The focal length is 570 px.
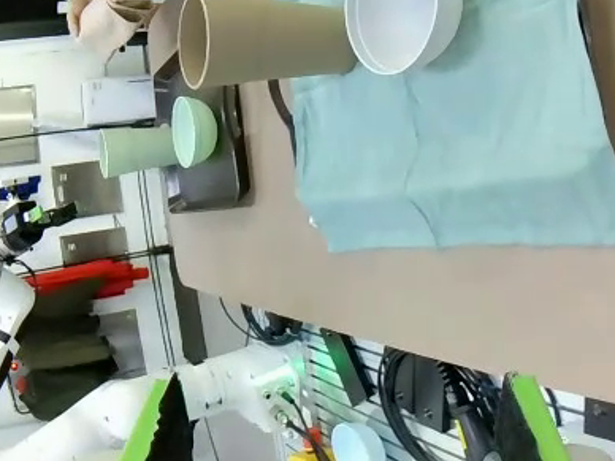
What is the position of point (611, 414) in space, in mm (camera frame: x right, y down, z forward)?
(299, 183, 496)

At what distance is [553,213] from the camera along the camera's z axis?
0.376 metres

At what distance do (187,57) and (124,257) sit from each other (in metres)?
4.121

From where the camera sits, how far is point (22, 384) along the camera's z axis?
12.425 ft

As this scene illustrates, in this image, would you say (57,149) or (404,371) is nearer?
(404,371)

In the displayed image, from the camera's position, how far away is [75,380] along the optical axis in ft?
12.794

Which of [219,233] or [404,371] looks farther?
[219,233]

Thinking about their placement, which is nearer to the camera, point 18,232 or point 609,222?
point 609,222

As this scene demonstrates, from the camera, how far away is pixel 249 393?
1087mm

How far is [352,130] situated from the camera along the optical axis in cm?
57.2

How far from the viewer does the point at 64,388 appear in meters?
3.860

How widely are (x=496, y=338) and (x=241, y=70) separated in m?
0.313

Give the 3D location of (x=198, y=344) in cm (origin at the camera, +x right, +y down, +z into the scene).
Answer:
(-85.7, 89.6, 443.3)

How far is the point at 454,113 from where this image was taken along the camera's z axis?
441mm

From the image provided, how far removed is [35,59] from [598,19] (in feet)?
14.860

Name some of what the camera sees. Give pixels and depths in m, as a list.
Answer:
- teal mat (455, 137): 0.443 m

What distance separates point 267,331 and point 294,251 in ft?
1.403

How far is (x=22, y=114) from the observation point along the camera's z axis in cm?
402.0
